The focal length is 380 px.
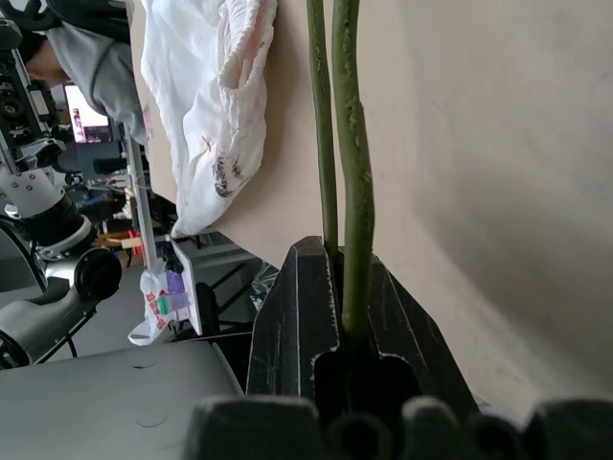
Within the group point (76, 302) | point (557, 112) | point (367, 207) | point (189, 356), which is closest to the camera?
point (367, 207)

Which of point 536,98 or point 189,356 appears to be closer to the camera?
point 536,98

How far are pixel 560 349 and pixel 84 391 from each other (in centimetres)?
28.9

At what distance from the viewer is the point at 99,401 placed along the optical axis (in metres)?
0.253

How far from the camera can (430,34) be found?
0.353 ft

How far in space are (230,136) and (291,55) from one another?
0.160 ft

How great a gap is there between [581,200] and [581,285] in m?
0.019

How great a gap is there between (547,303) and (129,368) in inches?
11.32

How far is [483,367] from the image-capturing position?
0.111m

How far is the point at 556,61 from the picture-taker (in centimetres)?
8.1

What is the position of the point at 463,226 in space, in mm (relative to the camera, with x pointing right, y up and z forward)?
(47, 1, 109)

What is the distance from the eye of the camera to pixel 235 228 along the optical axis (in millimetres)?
299

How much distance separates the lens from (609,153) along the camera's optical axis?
0.075 meters

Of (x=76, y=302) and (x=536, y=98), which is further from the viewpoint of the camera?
(x=76, y=302)

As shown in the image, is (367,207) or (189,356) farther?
(189,356)

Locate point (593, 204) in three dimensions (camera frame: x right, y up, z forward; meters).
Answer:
(0.062, 0.005, 0.079)

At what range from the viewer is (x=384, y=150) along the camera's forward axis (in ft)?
0.437

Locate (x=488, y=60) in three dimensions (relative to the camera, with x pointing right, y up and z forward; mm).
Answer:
(47, 42, 94)

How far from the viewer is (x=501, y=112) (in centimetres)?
9.3

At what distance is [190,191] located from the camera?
0.324 m

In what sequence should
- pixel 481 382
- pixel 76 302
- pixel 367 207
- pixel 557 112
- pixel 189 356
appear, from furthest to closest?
pixel 76 302 > pixel 189 356 > pixel 481 382 > pixel 557 112 > pixel 367 207

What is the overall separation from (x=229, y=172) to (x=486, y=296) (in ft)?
0.474

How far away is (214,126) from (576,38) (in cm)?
21.6
